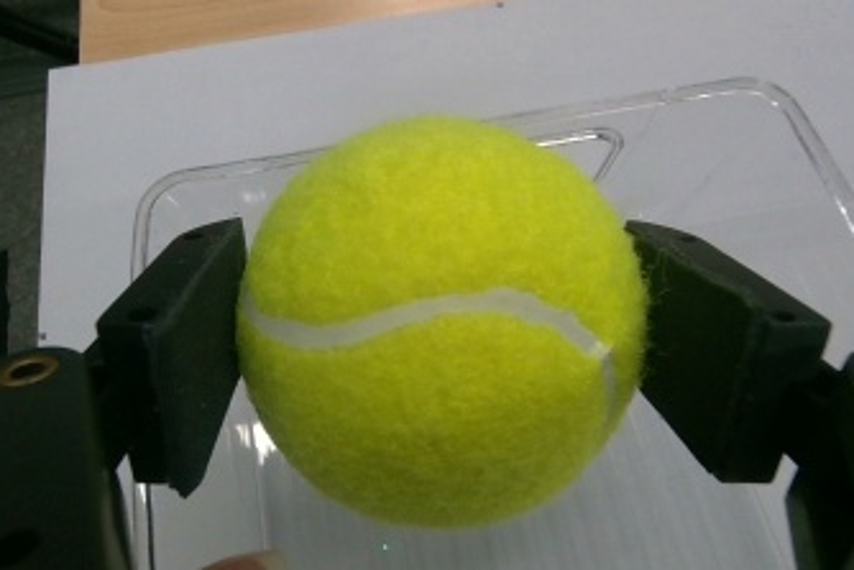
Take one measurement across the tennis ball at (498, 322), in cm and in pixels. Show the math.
Actual size ≈ 6.7 cm
Edge pixels: (239, 322), (643, 322)
Size in pixels = 643 - 239 = 404 px
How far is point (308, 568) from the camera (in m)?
0.155
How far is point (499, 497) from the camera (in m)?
0.085
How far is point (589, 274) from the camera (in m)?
0.083
